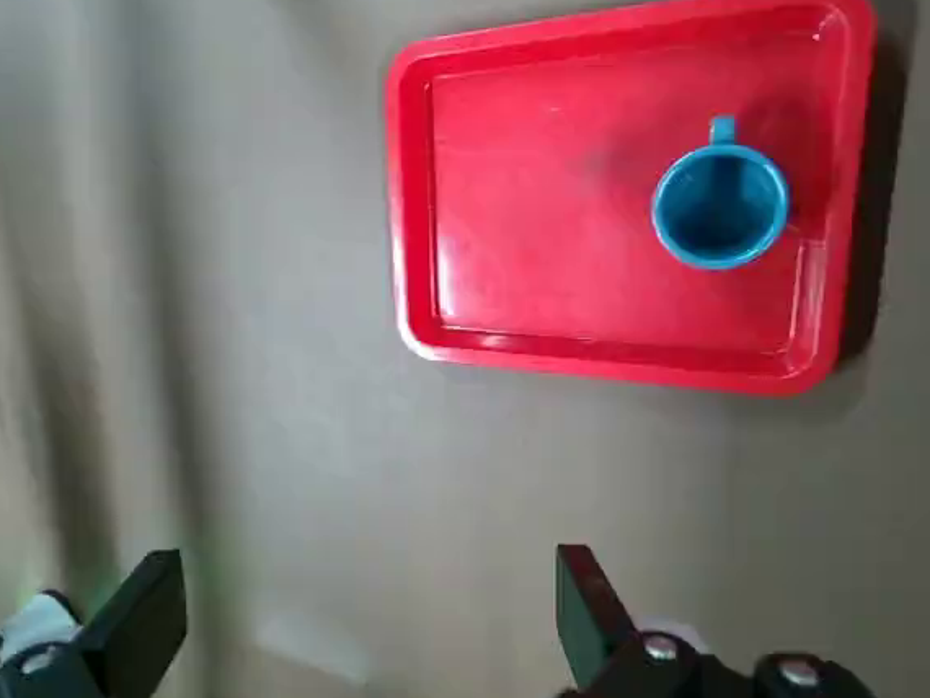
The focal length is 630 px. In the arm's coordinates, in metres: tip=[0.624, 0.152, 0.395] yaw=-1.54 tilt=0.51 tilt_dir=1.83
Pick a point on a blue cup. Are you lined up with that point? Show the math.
Blue cup: at (721, 201)
Spot straight below the gripper: (643, 299)
Gap right in the image ~ 0.048 m
Gap up in the image ~ 0.076 m
Image right, in the arm's axes = (cos(yaw), sin(yaw)) = (cos(-1.54), sin(-1.54)) = (0.031, -1.000)
Image up, in the arm's axes = (-sin(yaw), cos(yaw)) = (1.000, 0.031)
Move = gap right * image right + gap up * image up = 0.048 * (0.031, -1.000) + 0.076 * (1.000, 0.031) = (0.077, -0.046) m
Target = tip + move = (0.624, 0.152) + (0.077, -0.046) = (0.701, 0.106) m
Distance to move = sqrt(0.077**2 + (-0.046)**2) = 0.090 m
Lined up (within 0.02 m)? 0.090 >= 0.02, so no
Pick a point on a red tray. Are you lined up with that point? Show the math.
Red tray: at (535, 132)
Spot straight below the gripper: (643, 299)
Gap right in the image ~ -0.090 m
Gap up in the image ~ 0.127 m
Image right, in the arm's axes = (cos(yaw), sin(yaw)) = (cos(-1.54), sin(-1.54)) = (0.031, -1.000)
Image up, in the arm's axes = (-sin(yaw), cos(yaw)) = (1.000, 0.031)
Move = gap right * image right + gap up * image up = -0.090 * (0.031, -1.000) + 0.127 * (1.000, 0.031) = (0.124, 0.094) m
Target = tip + move = (0.624, 0.152) + (0.124, 0.094) = (0.748, 0.246) m
Distance to move = sqrt(0.124**2 + 0.094**2) = 0.156 m
Lined up (within 0.02 m)? 0.156 >= 0.02, so no
